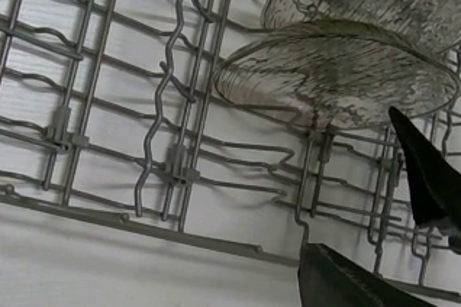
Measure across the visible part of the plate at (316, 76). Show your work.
Physical size ~ 15.1 cm
Edges: (212, 78), (452, 71)
Size in the image = sqrt((452 - 212)**2 + (78 - 71)**2) = 240 px
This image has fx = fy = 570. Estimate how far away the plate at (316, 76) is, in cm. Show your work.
Distance = focal length * physical size / size in the image = 570 * 15.1 / 240 = 35.9 cm
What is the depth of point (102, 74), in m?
0.366
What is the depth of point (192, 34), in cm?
39.8
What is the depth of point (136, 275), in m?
0.385
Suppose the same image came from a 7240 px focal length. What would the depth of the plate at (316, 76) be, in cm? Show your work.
Distance = focal length * physical size / size in the image = 7240 * 15.1 / 240 = 455.5 cm
